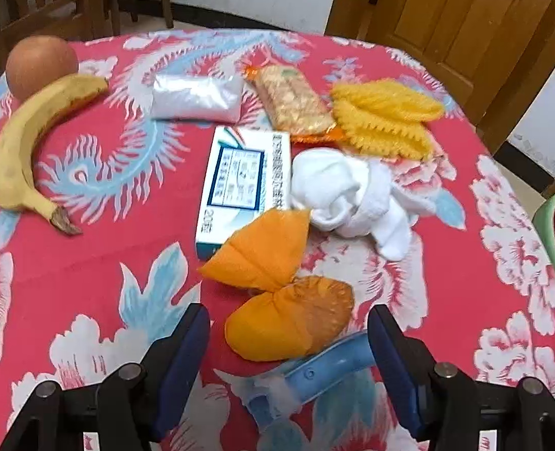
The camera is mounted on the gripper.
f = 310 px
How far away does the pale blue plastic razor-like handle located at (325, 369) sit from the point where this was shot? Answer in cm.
13.1 cm
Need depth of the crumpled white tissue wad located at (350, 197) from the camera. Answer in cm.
15.2 cm
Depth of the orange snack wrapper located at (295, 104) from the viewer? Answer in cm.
22.3 cm
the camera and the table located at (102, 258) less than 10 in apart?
yes
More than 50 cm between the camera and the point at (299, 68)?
no
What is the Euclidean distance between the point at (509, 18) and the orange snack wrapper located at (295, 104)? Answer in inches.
58.3 in
